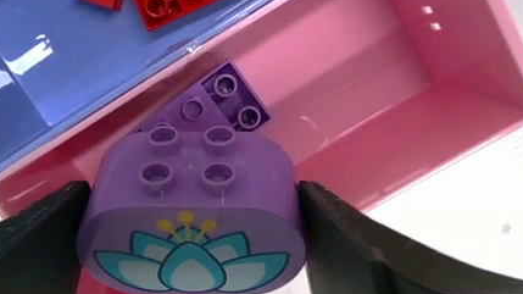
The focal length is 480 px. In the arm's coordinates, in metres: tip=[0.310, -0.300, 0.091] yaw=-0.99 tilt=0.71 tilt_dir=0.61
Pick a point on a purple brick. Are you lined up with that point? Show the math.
Purple brick: at (194, 210)
Where the gripper would land if lowered straight down: (190, 190)
Gap right in the picture ≈ 0.003 m
Gap up in the picture ≈ 0.003 m
Picture right, in the arm's axes = (cos(yaw), sin(yaw)) = (cos(-0.99), sin(-0.99)) = (0.549, -0.836)
Picture up, in the arm's axes = (-sin(yaw), cos(yaw)) = (0.836, 0.549)
Move = gap right × picture right + gap up × picture up = 0.003 × (0.549, -0.836) + 0.003 × (0.836, 0.549) = (0.004, -0.001) m
Goal = tip + move = (0.310, -0.300) + (0.004, -0.001) = (0.314, -0.301) m
Distance to move = √(0.004² + (-0.001)²) = 0.004 m
Lined up (within 0.02 m)? 0.004 < 0.02, so yes
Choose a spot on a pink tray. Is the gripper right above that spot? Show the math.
Pink tray: at (389, 67)
Where the gripper would land if lowered straight down: (190, 190)
Gap right in the picture ≈ 0.084 m
Gap up in the picture ≈ 0.035 m
Picture right, in the arm's axes = (cos(yaw), sin(yaw)) = (cos(-0.99), sin(-0.99)) = (0.549, -0.836)
Picture up, in the arm's axes = (-sin(yaw), cos(yaw)) = (0.836, 0.549)
Move = gap right × picture right + gap up × picture up = 0.084 × (0.549, -0.836) + 0.035 × (0.836, 0.549) = (0.075, -0.051) m
Goal = tip + move = (0.310, -0.300) + (0.075, -0.051) = (0.385, -0.351) m
Distance to move = √(0.075² + (-0.051)²) = 0.091 m
Lined up (within 0.02 m)? 0.091 ≥ 0.02, so no
